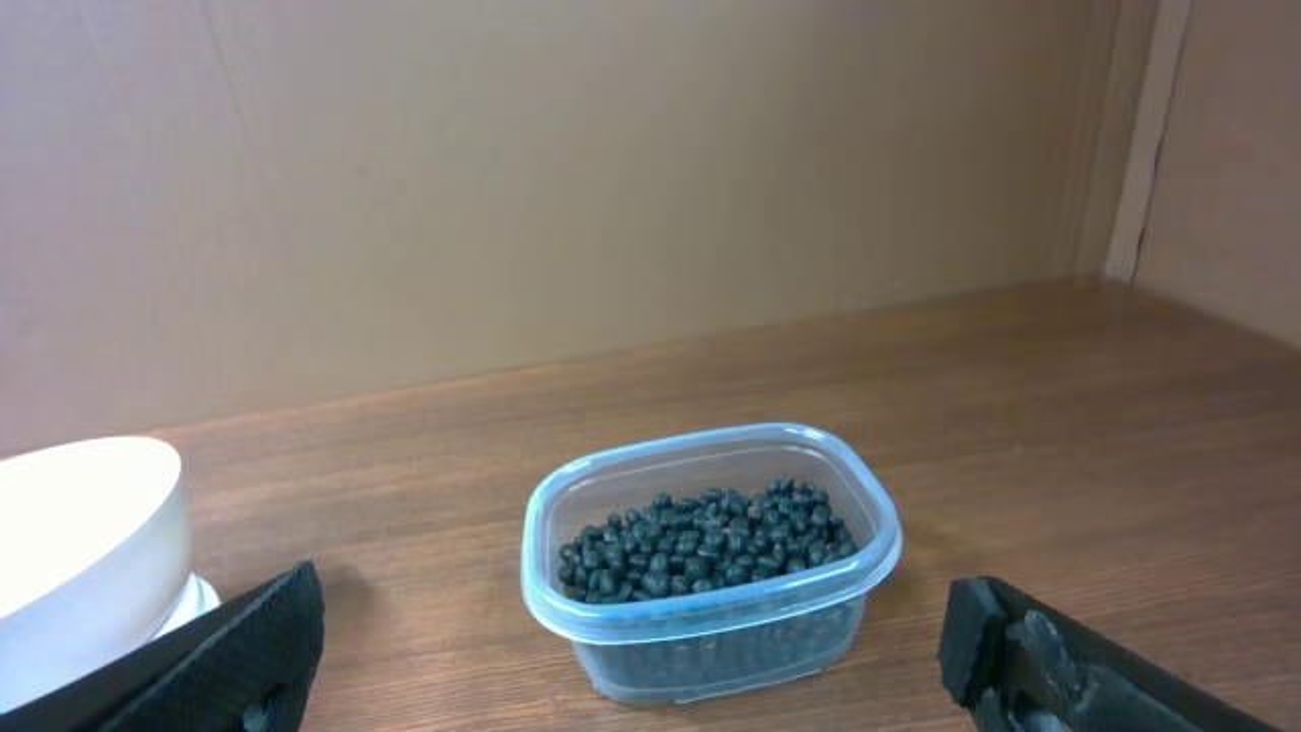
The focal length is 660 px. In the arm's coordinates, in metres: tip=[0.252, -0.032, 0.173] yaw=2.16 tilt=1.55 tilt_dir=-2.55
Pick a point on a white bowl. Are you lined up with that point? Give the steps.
White bowl: at (102, 588)
Spot straight below the gripper: below the image
Error right in the image ≈ -0.240 m
Error up in the image ≈ 0.134 m
Image right, in the arm's axes = (cos(yaw), sin(yaw)) = (cos(2.16), sin(2.16)) = (-0.556, 0.831)
Image up, in the arm's axes = (-sin(yaw), cos(yaw)) = (-0.831, -0.556)
Move = error right * image right + error up * image up = -0.240 * (-0.556, 0.831) + 0.134 * (-0.831, -0.556) = (0.022, -0.274) m
Goal = tip + move = (0.252, -0.032) + (0.022, -0.274) = (0.274, -0.306) m
Distance to move = sqrt(0.022^2 + (-0.274)^2) = 0.275 m
Lined up (within 0.02 m)? 0.275 >= 0.02, so no
